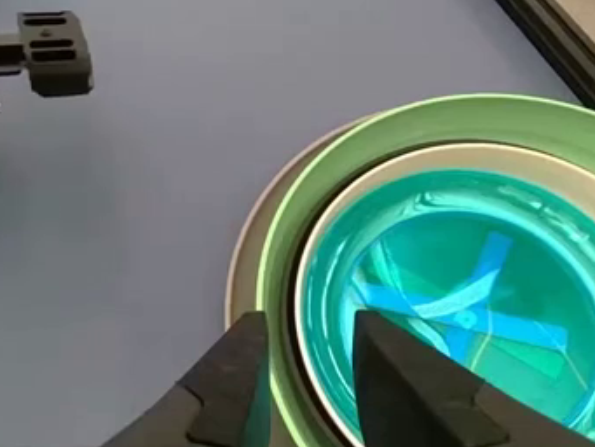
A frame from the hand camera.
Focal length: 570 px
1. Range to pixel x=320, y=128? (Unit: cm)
The camera is separated from pixel x=320, y=128 by 38.1 centimetres.
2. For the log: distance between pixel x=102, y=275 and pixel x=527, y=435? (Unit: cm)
From pixel x=102, y=275 to pixel x=527, y=435 it is 28.7 centimetres.
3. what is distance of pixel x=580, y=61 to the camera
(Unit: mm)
From the lens, pixel x=580, y=61 is about 395 millimetres away.
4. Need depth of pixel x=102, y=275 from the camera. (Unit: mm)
Along the camera's viewing axis, pixel x=102, y=275 is 315 millimetres out.
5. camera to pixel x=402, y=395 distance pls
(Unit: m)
From the lens, pixel x=402, y=395 is about 0.077 metres away.
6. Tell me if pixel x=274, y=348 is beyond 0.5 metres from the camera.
nope
